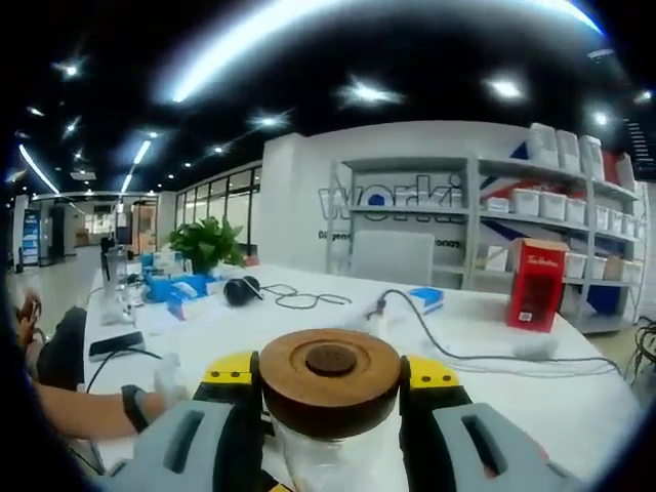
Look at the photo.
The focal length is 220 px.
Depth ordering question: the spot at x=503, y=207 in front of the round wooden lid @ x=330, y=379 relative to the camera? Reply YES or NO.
NO
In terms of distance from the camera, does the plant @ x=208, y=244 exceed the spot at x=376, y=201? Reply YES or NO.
NO
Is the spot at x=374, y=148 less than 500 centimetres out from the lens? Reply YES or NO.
YES
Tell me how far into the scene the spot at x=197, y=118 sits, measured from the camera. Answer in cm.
228.4 centimetres
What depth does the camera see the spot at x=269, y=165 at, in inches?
131.0 inches
